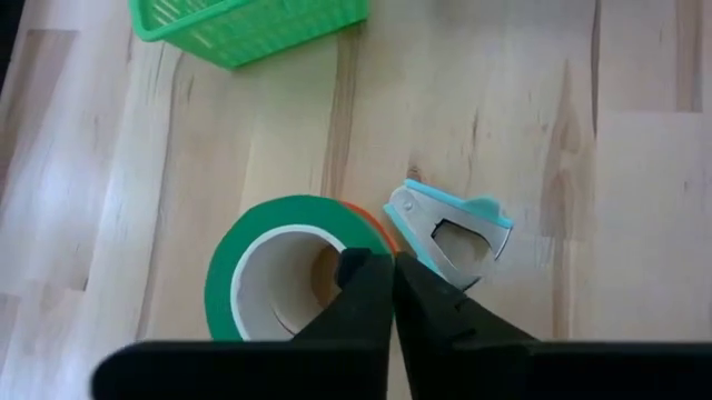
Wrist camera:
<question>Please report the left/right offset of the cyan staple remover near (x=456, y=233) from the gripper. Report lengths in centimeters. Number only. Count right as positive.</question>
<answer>3.6</answer>
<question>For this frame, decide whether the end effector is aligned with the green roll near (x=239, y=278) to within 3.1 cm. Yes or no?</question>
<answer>No</answer>
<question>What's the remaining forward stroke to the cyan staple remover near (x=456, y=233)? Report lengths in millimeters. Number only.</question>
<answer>61</answer>
